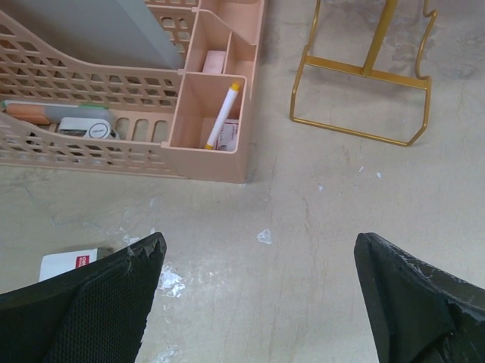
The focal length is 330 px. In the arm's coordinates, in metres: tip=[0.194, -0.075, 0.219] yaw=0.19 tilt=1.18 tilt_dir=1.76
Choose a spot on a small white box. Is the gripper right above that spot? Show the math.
Small white box: pixel (58, 262)
Spot straight below the gripper: (273, 275)
Error right in the image ≈ -0.207 m
Error up in the image ≈ 0.007 m
Image right, in the arm's axes = (cos(yaw), sin(yaw)) = (cos(0.19), sin(0.19)) = (0.982, 0.189)
Image up, in the arm's axes = (-sin(yaw), cos(yaw)) = (-0.189, 0.982)
Move = error right * image right + error up * image up = -0.207 * (0.982, 0.189) + 0.007 * (-0.189, 0.982) = (-0.205, -0.032) m
Target = tip + move = (0.194, -0.075) + (-0.205, -0.032) = (-0.011, -0.107) m
Distance to move = sqrt((-0.205)^2 + (-0.032)^2) = 0.207 m
Lined up (within 0.02 m)? 0.207 >= 0.02, so no
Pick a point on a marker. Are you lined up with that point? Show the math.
Marker: pixel (226, 107)
Spot straight below the gripper: (273, 275)
Error right in the image ≈ -0.050 m
Error up in the image ≈ 0.160 m
Image right, in the arm's axes = (cos(yaw), sin(yaw)) = (cos(0.19), sin(0.19)) = (0.982, 0.189)
Image up, in the arm's axes = (-sin(yaw), cos(yaw)) = (-0.189, 0.982)
Move = error right * image right + error up * image up = -0.050 * (0.982, 0.189) + 0.160 * (-0.189, 0.982) = (-0.079, 0.148) m
Target = tip + move = (0.194, -0.075) + (-0.079, 0.148) = (0.115, 0.073) m
Distance to move = sqrt((-0.079)^2 + 0.148^2) = 0.168 m
Lined up (within 0.02 m)? 0.168 >= 0.02, so no
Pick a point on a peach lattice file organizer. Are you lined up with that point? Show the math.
Peach lattice file organizer: pixel (164, 102)
Spot straight below the gripper: (273, 275)
Error right in the image ≈ -0.131 m
Error up in the image ≈ 0.193 m
Image right, in the arm's axes = (cos(yaw), sin(yaw)) = (cos(0.19), sin(0.19)) = (0.982, 0.189)
Image up, in the arm's axes = (-sin(yaw), cos(yaw)) = (-0.189, 0.982)
Move = error right * image right + error up * image up = -0.131 * (0.982, 0.189) + 0.193 * (-0.189, 0.982) = (-0.165, 0.165) m
Target = tip + move = (0.194, -0.075) + (-0.165, 0.165) = (0.029, 0.090) m
Distance to move = sqrt((-0.165)^2 + 0.165^2) = 0.233 m
Lined up (within 0.02 m)? 0.233 >= 0.02, so no
